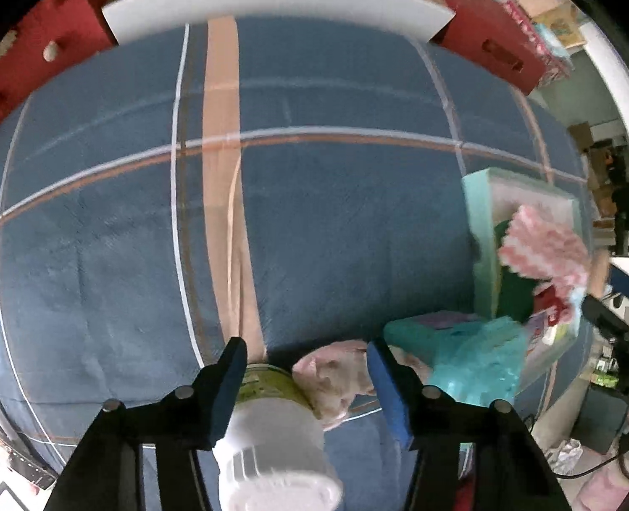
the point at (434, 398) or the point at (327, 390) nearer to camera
point at (434, 398)
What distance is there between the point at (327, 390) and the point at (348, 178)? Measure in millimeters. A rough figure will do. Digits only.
137
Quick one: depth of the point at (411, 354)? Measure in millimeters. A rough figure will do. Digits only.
128
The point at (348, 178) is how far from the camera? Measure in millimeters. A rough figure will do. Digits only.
176
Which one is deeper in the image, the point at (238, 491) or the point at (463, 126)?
point at (463, 126)
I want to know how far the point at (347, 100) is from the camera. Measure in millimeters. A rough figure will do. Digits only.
179
